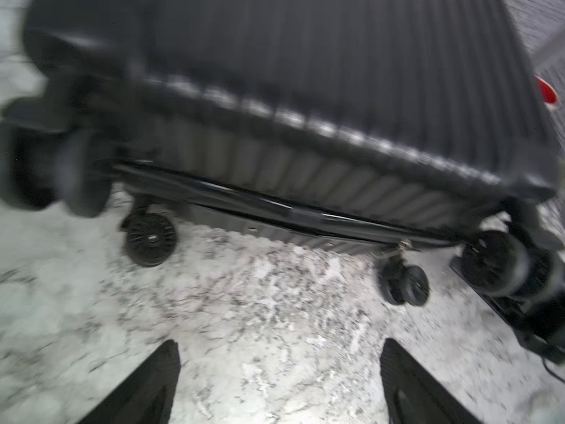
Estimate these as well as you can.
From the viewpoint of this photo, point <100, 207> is 14.6cm away.
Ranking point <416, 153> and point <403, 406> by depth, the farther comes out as point <416, 153>.
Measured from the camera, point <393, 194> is 18.0cm away.
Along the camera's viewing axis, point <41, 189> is 13.0cm out.
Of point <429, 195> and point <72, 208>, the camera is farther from point <429, 195>.
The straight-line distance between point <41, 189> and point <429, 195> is 25.1cm.
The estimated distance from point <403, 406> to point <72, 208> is 17.0cm.
